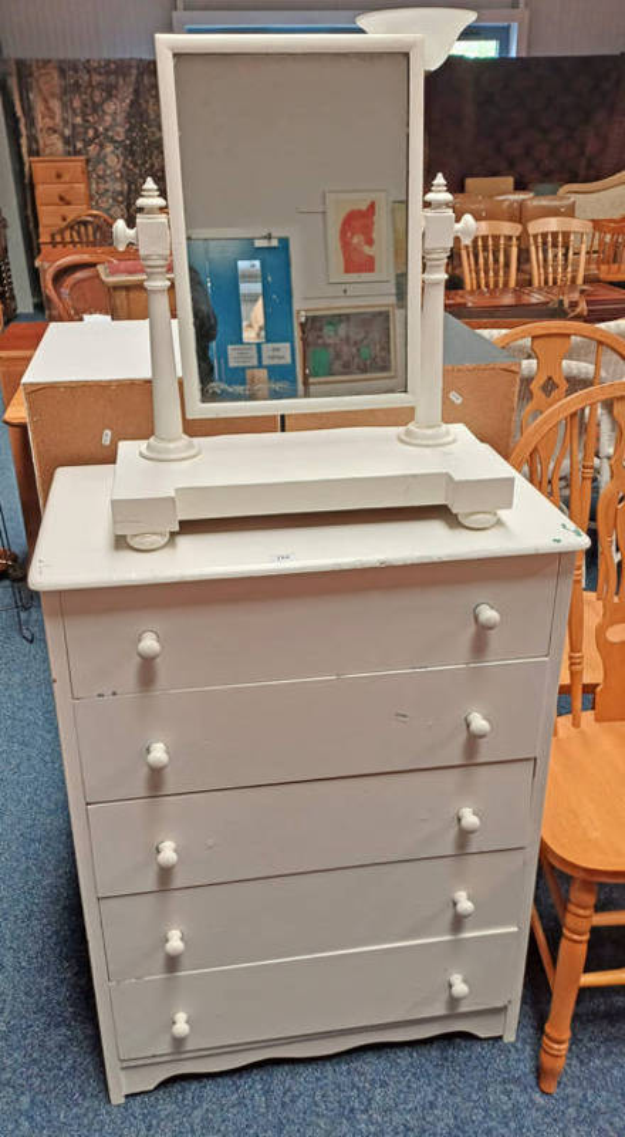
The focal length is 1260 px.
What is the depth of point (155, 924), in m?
1.963
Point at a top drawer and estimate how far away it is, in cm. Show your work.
Position in the image: (306, 624)
Edge pixels: (67, 645), (553, 603)
Size in pixels = sqrt((553 - 67)^2 + (645 - 603)^2) = 488 px
Actual size ≈ 68.7 cm
Distance from the camera = focal length * actual size / size in pixels = 1260 * 68.7 / 488 = 177.4 cm
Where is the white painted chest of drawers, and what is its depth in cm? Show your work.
Position in the image: (304, 773)
Edge pixels: (262, 1055), (338, 518)
Size in pixels = sqrt((338 - 262)^2 + (1055 - 518)^2) = 542 px
Actual size ≈ 80.9 cm
Distance from the camera = focal length * actual size / size in pixels = 1260 * 80.9 / 542 = 188.1 cm
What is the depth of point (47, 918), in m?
2.446
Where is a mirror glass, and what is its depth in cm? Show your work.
Position in the image: (293, 222)
Edge pixels: (293, 54), (293, 398)
Size in pixels = 398 - 54 = 344 px
Actual size ≈ 48.4 cm
Distance from the camera = focal length * actual size / size in pixels = 1260 * 48.4 / 344 = 177.3 cm
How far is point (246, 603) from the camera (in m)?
1.750
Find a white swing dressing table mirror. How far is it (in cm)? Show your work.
Position in the image: (300, 286)
Edge pixels: (291, 34), (304, 512)
Size in pixels = sqrt((304 - 291)^2 + (512 - 34)^2) = 478 px
Actual size ≈ 67.5 cm
Distance from the camera = focal length * actual size / size in pixels = 1260 * 67.5 / 478 = 177.9 cm
